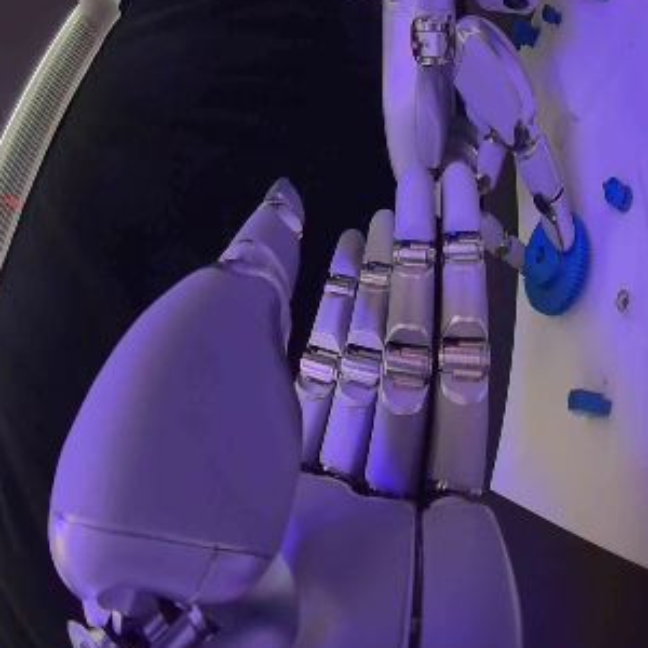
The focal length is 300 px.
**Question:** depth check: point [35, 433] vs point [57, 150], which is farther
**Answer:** point [57, 150]

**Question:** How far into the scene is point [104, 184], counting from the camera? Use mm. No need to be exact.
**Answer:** about 729mm

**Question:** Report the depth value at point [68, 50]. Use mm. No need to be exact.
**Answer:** about 836mm

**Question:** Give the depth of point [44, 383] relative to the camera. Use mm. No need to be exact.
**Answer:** about 642mm

